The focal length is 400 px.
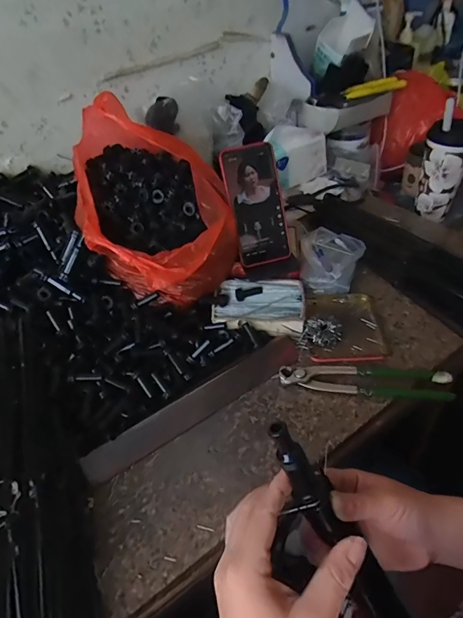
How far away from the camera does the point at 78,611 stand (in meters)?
0.339

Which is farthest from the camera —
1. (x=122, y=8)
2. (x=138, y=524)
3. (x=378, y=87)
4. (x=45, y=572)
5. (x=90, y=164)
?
(x=378, y=87)

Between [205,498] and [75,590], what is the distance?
135 millimetres

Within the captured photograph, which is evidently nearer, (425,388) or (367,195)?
(425,388)

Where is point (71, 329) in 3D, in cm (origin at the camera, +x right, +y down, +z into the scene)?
(-20.0, 2.6, 49.7)

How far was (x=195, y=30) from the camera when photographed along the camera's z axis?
0.762 m

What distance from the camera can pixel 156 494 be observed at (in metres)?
0.415

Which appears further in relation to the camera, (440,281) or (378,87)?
(378,87)

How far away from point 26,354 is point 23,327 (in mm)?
41

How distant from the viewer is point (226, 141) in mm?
792

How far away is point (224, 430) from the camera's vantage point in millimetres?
465

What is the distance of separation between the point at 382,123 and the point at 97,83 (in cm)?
57.5

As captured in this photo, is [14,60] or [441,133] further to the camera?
[441,133]

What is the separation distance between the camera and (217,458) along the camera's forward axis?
43.6cm

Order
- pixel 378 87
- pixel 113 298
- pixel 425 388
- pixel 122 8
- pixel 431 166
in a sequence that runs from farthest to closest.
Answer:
pixel 378 87
pixel 431 166
pixel 122 8
pixel 113 298
pixel 425 388

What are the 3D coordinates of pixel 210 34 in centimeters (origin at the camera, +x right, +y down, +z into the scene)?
(-4.1, -53.8, 78.1)

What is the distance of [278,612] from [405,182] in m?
0.858

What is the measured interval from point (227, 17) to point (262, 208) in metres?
0.489

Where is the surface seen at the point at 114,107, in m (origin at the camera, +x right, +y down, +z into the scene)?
(-0.159, -0.275, 0.543)

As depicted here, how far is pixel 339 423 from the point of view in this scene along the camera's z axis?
0.454 metres

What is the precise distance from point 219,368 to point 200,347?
0.118 feet

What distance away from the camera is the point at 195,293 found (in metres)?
0.543

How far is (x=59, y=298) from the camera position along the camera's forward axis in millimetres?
514
